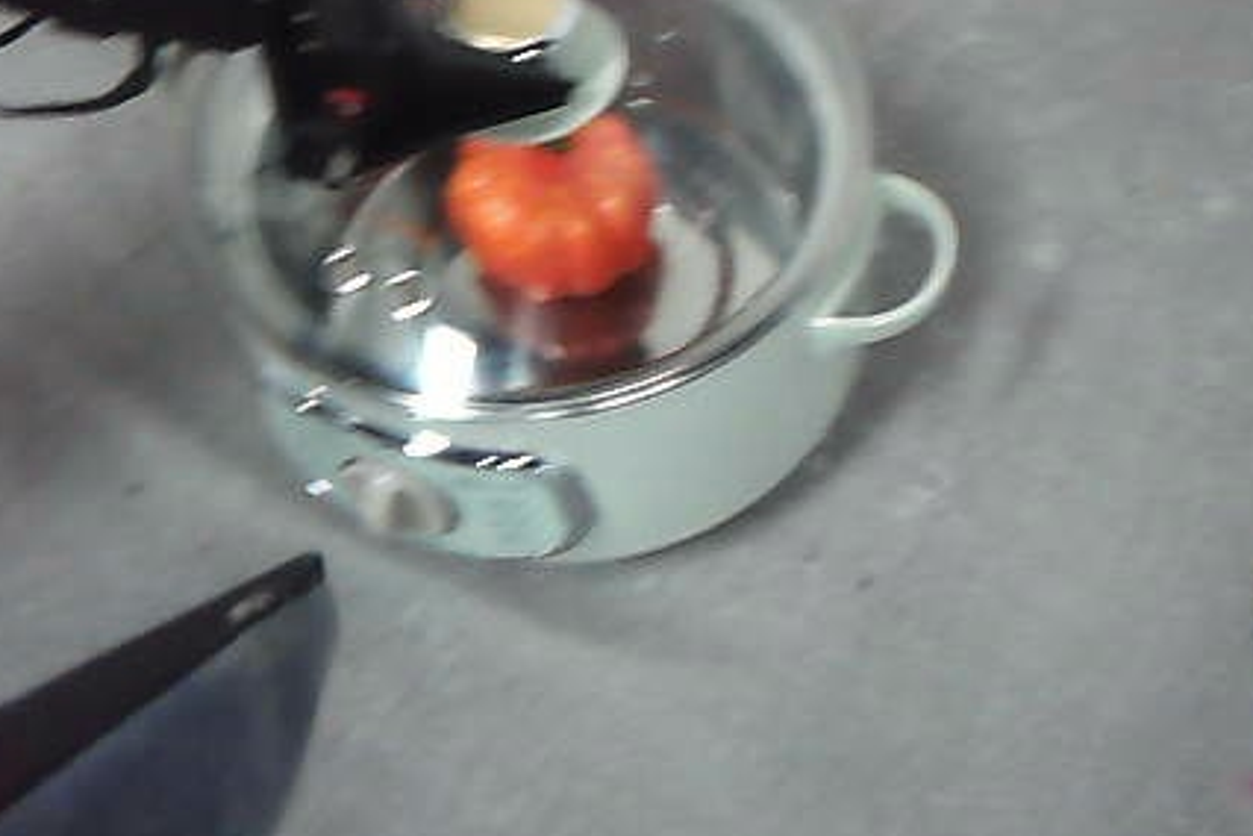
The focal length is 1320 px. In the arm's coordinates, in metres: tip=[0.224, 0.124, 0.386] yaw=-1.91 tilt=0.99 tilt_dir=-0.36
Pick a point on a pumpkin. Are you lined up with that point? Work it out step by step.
Pumpkin: pixel (551, 207)
Where the gripper would land if it went straight down: below the picture
Offset right in the picture ≈ -0.081 m
Offset up in the picture ≈ 0.267 m
Picture right, in the arm's axes = (cos(yaw), sin(yaw)) = (cos(-1.91), sin(-1.91)) = (-0.333, -0.943)
Picture up, in the arm's axes = (-sin(yaw), cos(yaw)) = (0.943, -0.333)
Move = offset right × picture right + offset up × picture up = -0.081 × (-0.333, -0.943) + 0.267 × (0.943, -0.333) = (0.279, -0.013) m
New position = tip + move = (0.224, 0.124) + (0.279, -0.013) = (0.503, 0.111) m
Length of the move = √(0.279² + (-0.013)²) = 0.279 m
Lined up (within 0.02 m)? 0.279 ≥ 0.02, so no
